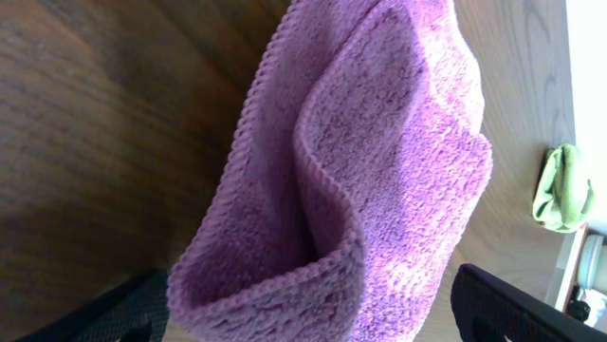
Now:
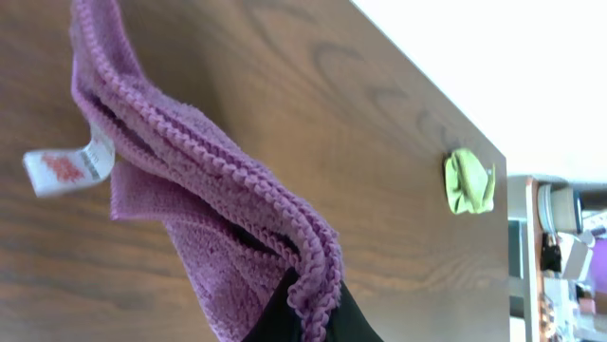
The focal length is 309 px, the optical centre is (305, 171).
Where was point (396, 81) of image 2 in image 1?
[549, 14]
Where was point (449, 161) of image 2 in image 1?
[554, 153]
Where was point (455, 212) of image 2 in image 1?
[536, 218]
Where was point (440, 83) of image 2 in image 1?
[574, 55]
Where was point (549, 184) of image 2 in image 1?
[601, 237]
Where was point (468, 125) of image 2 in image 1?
[571, 127]
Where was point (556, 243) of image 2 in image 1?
[587, 301]
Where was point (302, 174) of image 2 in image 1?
hidden
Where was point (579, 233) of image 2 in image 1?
out of view
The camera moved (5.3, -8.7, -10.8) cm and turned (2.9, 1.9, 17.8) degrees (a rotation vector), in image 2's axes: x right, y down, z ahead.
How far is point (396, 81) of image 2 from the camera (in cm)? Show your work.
In image 1: (549, 14)
Lens distortion: small
Corrected for the turn = (549, 14) rotated by (-2.9, -1.9, -17.8) degrees = (473, -25)
Parallax in y = -25 - 81 = -106 px
Pixels from centre = -25 - 171 = -196 px
Depth = (focal length × move down - pixels from centre × move ahead) / parallax = (309 × (-8.7) - (-196) × (-10.8)) / (-106) = (-2688.3 - 2116.8) / (-106) = -4805.1 / (-106) = 45.3 cm
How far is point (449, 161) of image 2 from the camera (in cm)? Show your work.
In image 1: (554, 153)
Lens distortion: small
Corrected for the turn = (554, 153) rotated by (-2.9, -1.9, -17.8) degrees = (522, 97)
Parallax in x = 522 - 449 = 73 px
Pixels from centre = 522 - 305 = 217 px
Depth = (focal length × move right - pixels from centre × move ahead) / parallax = (309 × 5.3 - 217 × (-10.8)) / 73 = (1637.7 - (-2343.6)) / 73 = 3981.3 / 73 = 54.5 cm
